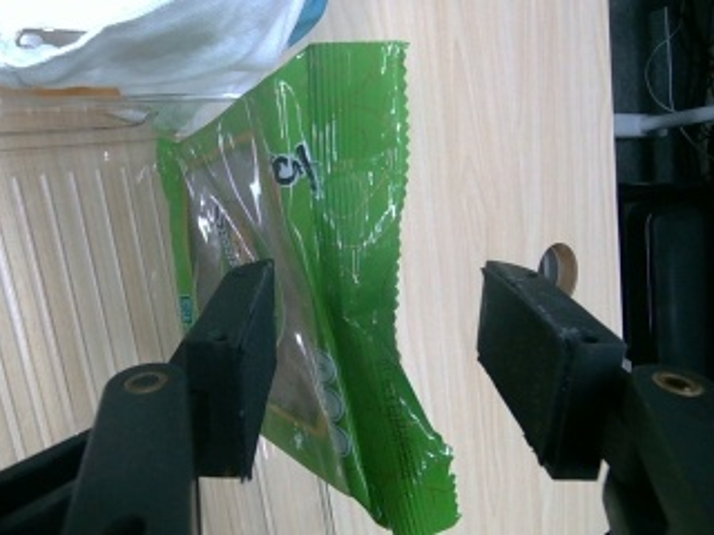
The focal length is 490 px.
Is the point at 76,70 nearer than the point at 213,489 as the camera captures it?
Yes

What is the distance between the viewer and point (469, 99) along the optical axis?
317 mm

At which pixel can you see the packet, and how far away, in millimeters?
(333,201), 105 millimeters

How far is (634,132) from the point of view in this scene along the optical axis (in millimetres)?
1423

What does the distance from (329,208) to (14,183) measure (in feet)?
0.524

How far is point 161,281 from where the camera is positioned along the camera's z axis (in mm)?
224

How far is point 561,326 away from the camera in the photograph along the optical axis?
74 millimetres

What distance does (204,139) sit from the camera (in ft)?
0.485

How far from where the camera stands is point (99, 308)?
8.28 inches

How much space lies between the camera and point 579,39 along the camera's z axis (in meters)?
0.372

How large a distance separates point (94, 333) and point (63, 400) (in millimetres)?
31

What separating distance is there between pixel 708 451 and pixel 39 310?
0.736 ft

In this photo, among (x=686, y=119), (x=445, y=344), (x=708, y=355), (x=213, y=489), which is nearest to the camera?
(x=213, y=489)

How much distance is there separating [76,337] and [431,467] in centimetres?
17.8

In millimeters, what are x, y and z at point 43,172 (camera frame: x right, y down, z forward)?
(-131, -40, 195)

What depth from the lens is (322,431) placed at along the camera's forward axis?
4.64 inches

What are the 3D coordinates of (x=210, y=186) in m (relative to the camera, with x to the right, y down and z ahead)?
(-0.047, -0.026, 0.153)

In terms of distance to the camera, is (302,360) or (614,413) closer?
(614,413)
